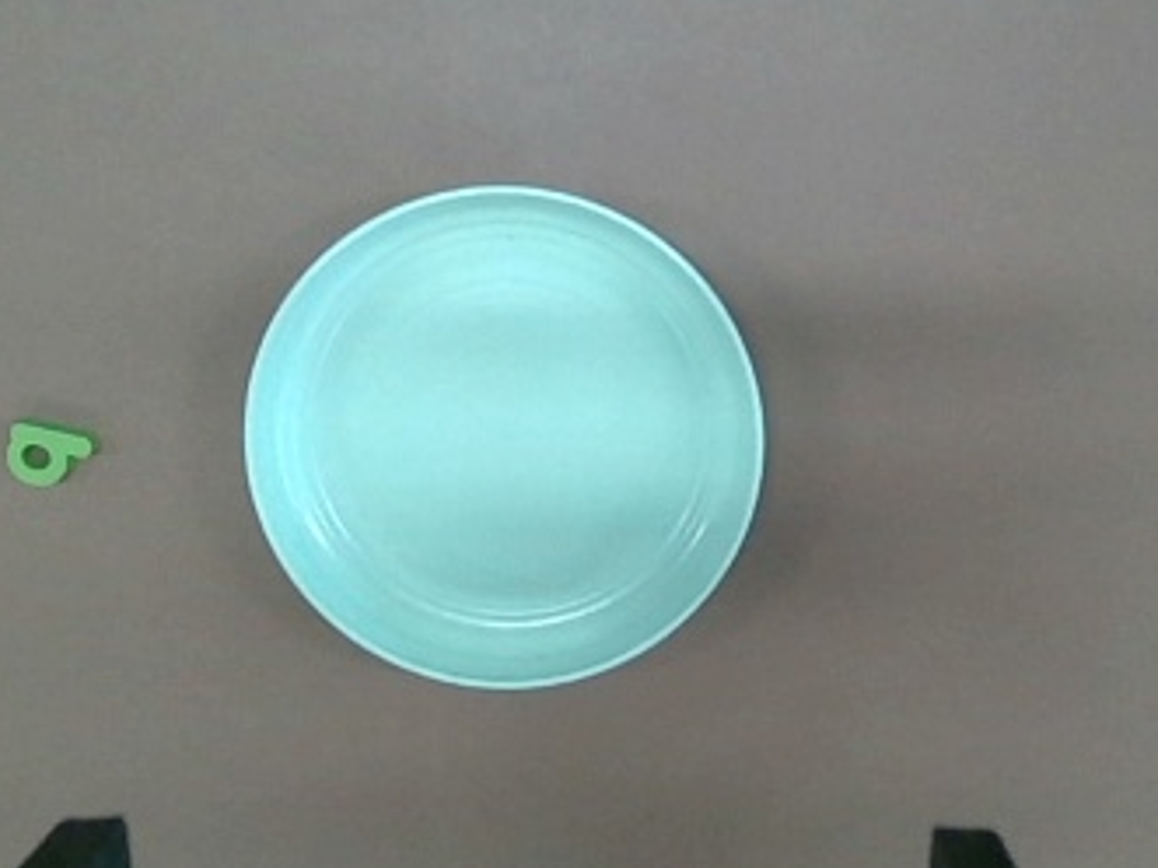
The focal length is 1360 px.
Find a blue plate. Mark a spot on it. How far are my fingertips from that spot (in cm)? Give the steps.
Where the fingertips would meet: at (545, 859), depth ≈ 16.4 cm
Blue plate: at (505, 432), depth ≈ 53.9 cm
Forward = object depth − fingertip depth = 53.9 − 16.4 = 37.5 cm
Right of the fingertips ≈ -4.1 cm
Down from the fingertips ≈ -3.3 cm
Straight-line distance = √(forward² + right² + down²) = √(37.5² + (-4.1)² + (-3.3)²) = 37.9 cm
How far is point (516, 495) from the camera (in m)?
0.54
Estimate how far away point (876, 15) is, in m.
0.51
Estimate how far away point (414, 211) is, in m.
0.50
